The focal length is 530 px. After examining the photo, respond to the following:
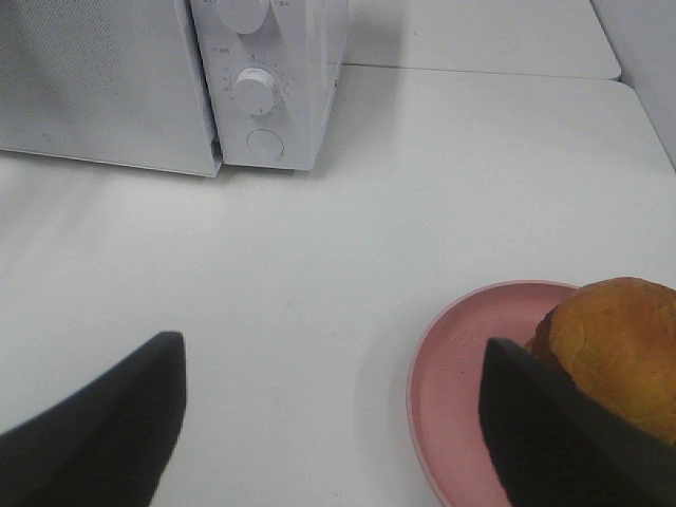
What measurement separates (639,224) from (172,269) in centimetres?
41.5

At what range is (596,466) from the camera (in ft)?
0.273

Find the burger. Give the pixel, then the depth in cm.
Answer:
[618, 350], 25.8 cm

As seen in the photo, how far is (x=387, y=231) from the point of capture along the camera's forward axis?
0.481 metres

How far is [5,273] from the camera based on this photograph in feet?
1.528

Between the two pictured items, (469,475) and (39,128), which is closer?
(469,475)

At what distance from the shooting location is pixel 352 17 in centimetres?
78.0

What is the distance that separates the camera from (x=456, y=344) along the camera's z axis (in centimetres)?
38.2

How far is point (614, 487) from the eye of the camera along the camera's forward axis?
0.078m

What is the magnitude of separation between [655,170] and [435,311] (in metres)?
0.287

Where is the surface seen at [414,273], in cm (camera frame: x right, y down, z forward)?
(6.4, 3.3, 44.6)

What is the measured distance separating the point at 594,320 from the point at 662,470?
22.2 centimetres

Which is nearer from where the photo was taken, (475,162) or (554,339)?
(554,339)

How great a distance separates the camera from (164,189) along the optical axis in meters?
0.530

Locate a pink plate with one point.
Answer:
(449, 396)

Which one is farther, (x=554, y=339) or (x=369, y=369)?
(x=369, y=369)

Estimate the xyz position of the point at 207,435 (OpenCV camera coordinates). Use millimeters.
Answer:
(-88, 135, 357)

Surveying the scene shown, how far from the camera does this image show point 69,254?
47.4 centimetres

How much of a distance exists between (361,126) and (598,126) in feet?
0.842
